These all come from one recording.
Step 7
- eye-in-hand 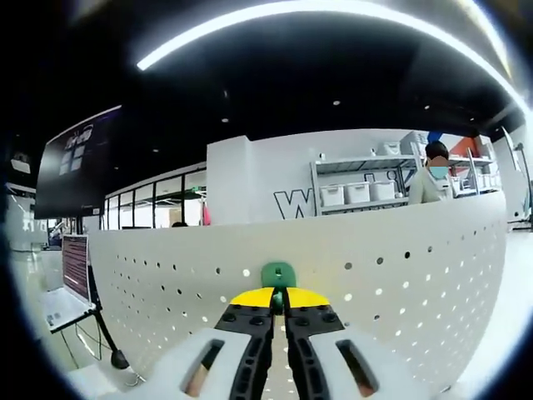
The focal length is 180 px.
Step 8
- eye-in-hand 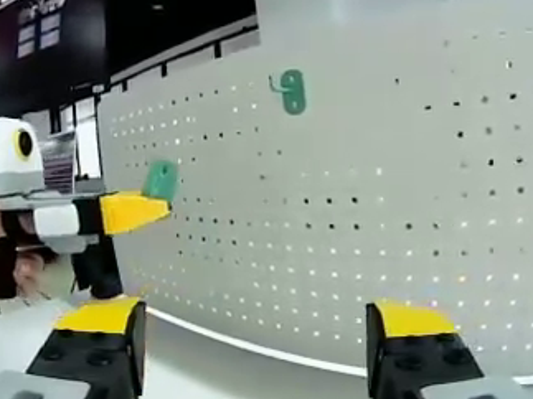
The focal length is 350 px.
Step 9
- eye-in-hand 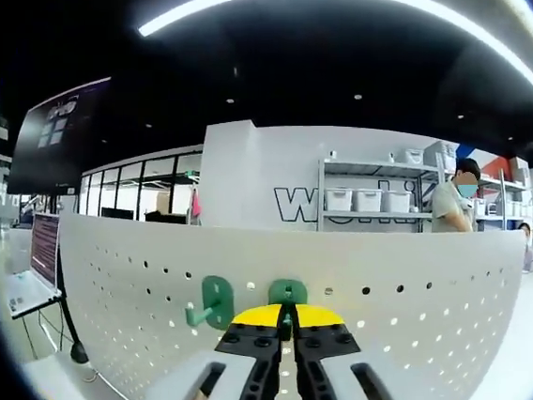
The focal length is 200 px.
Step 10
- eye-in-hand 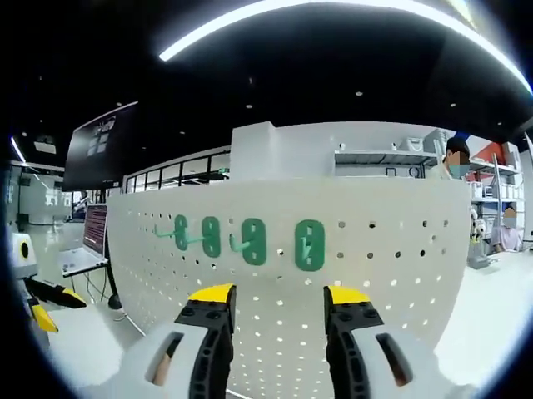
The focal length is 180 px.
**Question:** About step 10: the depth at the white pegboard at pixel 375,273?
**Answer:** 0.12 m

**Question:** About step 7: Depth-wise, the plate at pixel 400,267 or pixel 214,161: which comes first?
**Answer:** The plate at pixel 400,267

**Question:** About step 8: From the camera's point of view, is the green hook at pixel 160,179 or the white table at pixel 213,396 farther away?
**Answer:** The white table

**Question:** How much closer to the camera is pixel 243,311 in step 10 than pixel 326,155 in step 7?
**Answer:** 2.39 m

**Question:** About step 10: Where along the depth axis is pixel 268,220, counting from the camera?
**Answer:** 0.16 m

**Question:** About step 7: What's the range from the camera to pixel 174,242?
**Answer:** 0.14 m

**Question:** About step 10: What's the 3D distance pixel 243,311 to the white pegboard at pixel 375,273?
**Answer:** 0.14 m

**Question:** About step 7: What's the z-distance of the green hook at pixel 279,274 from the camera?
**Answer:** 0.12 m

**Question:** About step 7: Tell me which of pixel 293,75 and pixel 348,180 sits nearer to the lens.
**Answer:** Pixel 293,75

